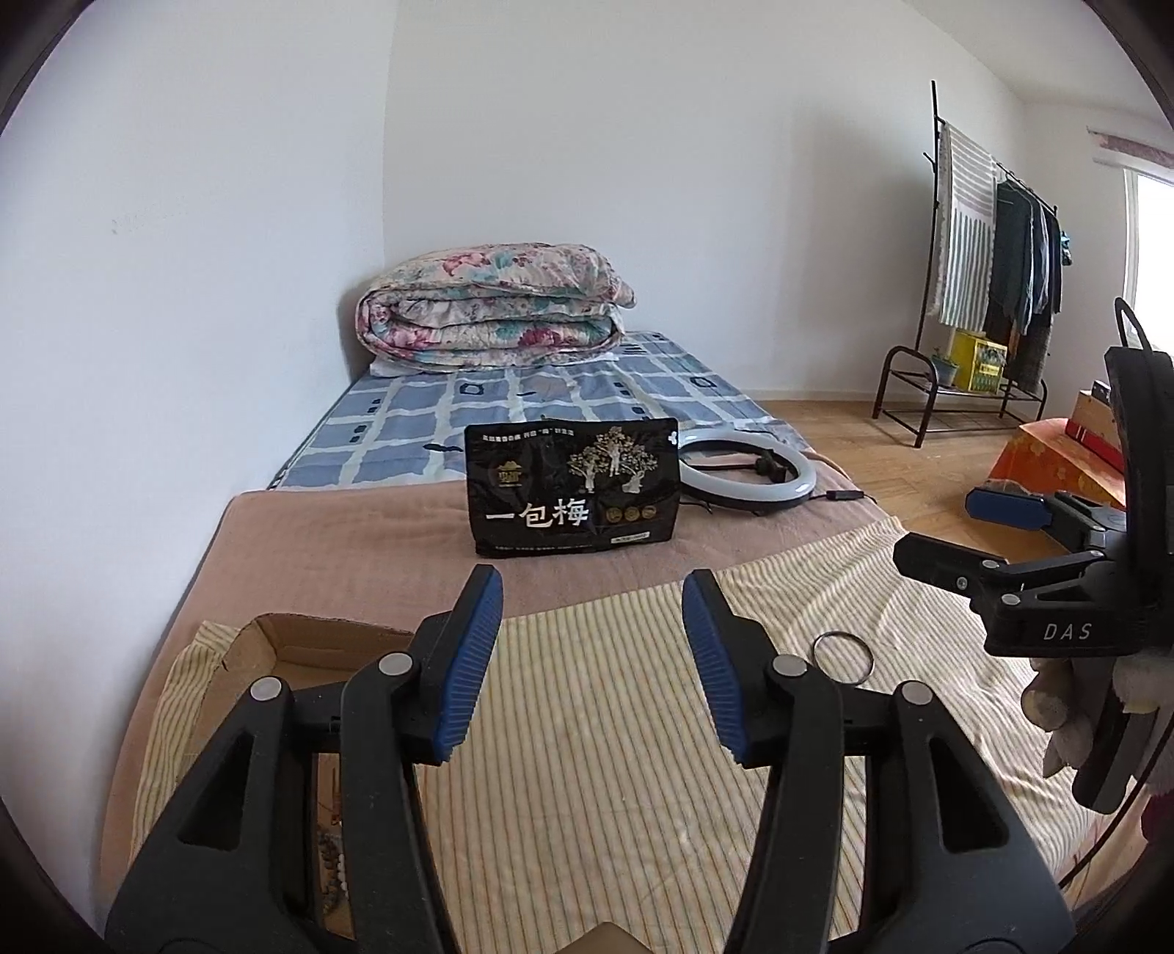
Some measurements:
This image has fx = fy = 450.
The true width of the black snack bag is 14.7 cm.
Along the camera's viewing axis, the floral quilt is 113.3 cm out.
The length of the black snack bag is about 23.5 cm.
Between the tan blanket @ 385,555 and the striped yellow cloth @ 593,796, the lens is nearest to the striped yellow cloth.
The straight-line distance between the black snack bag @ 548,485 and the floral quilt @ 527,303 is 79.1 cm.
